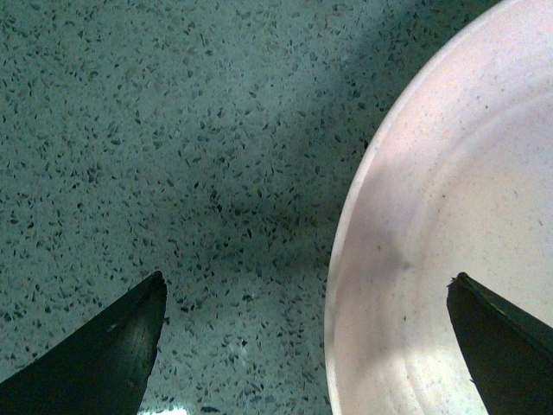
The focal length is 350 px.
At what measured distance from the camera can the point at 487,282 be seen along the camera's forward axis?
123 mm

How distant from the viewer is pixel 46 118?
127 mm

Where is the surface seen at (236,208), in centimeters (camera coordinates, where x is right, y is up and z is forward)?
(-1.5, 0.1, 12.6)

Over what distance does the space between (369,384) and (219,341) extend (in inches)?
2.10

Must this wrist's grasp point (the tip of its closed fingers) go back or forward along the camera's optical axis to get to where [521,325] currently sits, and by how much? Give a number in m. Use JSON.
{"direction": "back", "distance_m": 0.026}

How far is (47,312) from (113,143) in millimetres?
66

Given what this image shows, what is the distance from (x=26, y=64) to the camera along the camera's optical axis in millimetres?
129

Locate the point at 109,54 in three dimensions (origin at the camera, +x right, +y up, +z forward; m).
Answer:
(-0.063, 0.060, 0.129)

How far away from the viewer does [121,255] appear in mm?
125

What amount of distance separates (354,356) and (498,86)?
10.7 cm

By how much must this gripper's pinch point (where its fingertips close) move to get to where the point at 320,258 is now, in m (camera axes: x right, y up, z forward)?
(0.007, 0.005, 0.024)

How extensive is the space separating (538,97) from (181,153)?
5.26 inches

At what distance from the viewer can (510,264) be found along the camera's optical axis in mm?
124

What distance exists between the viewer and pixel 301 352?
123 millimetres

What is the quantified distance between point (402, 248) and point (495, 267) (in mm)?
35

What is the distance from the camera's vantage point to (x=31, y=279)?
0.124 metres

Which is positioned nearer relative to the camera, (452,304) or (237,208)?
(452,304)

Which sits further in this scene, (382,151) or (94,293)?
(94,293)

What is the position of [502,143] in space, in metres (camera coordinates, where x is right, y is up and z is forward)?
(0.083, 0.026, 0.126)

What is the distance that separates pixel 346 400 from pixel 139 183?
100mm

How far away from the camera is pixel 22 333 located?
0.123 metres

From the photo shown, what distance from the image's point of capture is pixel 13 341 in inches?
4.83

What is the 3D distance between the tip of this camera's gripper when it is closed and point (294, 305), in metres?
0.026

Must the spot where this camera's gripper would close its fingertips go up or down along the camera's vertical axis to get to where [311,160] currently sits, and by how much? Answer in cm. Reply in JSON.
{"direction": "up", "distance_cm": 4.1}
